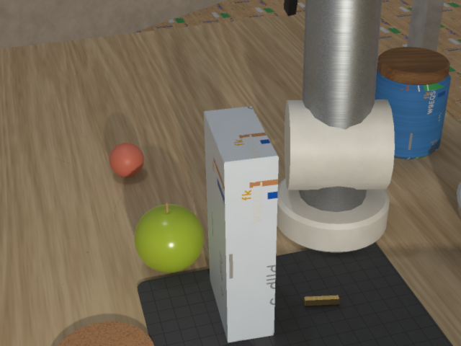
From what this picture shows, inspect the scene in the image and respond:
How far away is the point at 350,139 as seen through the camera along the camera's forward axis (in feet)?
2.131

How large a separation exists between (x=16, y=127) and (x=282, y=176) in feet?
1.209

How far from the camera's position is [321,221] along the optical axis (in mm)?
681

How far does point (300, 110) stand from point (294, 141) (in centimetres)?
3.2

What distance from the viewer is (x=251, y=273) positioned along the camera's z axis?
559mm

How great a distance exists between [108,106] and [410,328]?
549mm

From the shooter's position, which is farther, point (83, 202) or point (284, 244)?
point (83, 202)

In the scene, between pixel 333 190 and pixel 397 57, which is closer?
pixel 333 190

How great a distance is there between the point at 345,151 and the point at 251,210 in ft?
0.526

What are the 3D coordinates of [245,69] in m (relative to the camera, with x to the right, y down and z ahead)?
(0.024, -0.160, 1.085)

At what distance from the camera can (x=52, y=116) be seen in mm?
959

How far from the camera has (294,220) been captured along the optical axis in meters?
0.692

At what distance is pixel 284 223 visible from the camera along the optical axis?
2.322ft

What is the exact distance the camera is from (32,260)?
69.5cm

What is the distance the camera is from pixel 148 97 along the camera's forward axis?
1.005 m

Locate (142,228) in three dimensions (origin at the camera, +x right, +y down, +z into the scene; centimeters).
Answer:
(-8.2, 5.1, 64.9)

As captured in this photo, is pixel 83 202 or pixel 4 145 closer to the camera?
pixel 83 202
